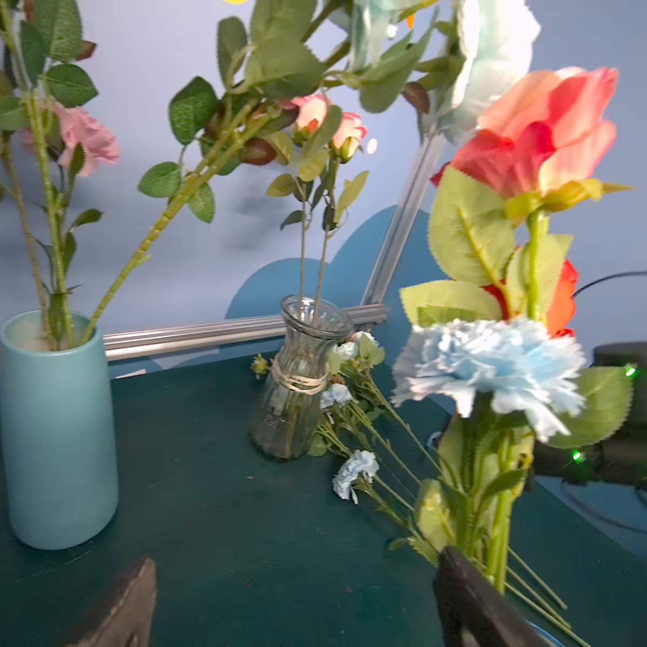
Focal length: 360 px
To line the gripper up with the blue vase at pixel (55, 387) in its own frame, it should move 182 mm to the left and 61 mm down.
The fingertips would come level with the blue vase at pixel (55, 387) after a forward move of 170 mm.
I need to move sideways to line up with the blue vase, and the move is 182 mm to the left.
